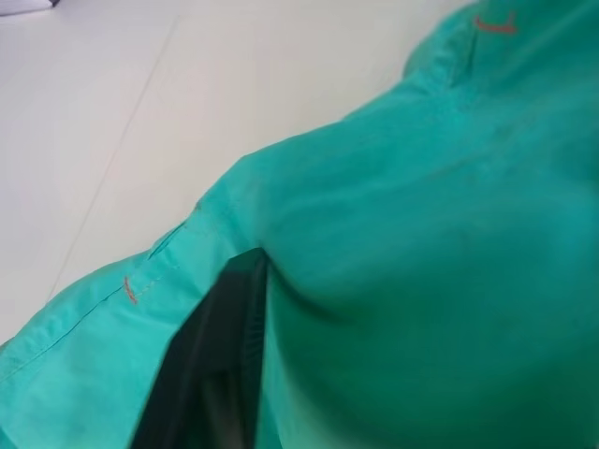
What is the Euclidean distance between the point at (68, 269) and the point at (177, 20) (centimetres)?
24.0
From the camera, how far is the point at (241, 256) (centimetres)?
9.2
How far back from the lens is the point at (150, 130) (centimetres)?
25.4
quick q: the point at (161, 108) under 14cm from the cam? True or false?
false
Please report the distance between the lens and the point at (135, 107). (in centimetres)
27.3
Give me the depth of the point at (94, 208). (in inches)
8.6
